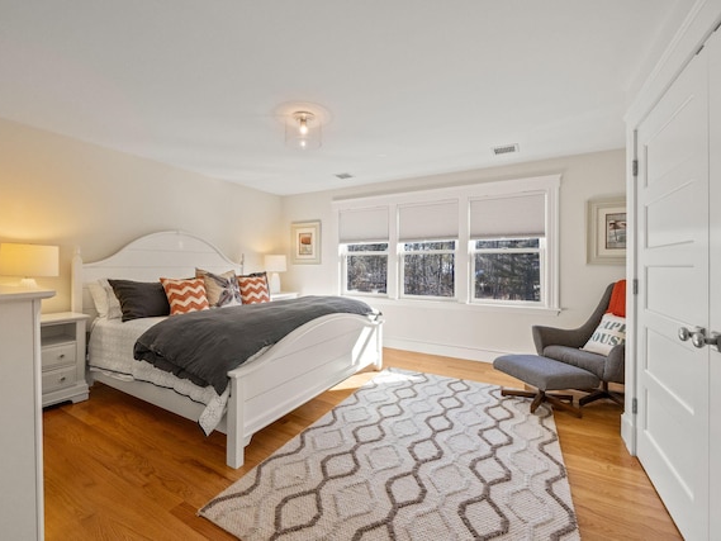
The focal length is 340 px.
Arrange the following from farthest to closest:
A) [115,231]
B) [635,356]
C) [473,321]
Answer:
[473,321] > [115,231] > [635,356]

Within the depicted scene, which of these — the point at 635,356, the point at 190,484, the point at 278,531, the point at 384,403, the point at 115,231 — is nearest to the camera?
the point at 278,531

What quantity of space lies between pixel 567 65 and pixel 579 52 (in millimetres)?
123

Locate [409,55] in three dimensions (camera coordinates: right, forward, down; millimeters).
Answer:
(279, 1950, -1240)

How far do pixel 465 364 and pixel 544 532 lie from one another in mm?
2510

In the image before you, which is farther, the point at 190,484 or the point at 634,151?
the point at 634,151

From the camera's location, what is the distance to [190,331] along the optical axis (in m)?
2.20

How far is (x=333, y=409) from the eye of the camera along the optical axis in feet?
8.92

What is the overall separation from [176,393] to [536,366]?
2.69m

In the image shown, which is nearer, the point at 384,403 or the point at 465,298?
the point at 384,403

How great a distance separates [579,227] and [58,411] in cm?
509

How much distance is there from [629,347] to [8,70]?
4242 millimetres

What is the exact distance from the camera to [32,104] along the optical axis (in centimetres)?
241

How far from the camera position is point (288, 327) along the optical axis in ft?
7.77

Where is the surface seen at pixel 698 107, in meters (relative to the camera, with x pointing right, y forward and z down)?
(1.37, 1.44, -0.67)

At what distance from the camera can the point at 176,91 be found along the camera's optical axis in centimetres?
227

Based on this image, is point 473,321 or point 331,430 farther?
point 473,321

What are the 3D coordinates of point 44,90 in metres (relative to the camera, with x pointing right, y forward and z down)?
(-2.18, 2.22, -1.24)

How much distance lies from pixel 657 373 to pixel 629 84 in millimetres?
1834

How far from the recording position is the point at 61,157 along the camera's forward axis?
2984 mm

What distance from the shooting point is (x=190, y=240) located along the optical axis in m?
4.04

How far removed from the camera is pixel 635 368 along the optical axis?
2.13m

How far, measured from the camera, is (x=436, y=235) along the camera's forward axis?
4.41 meters
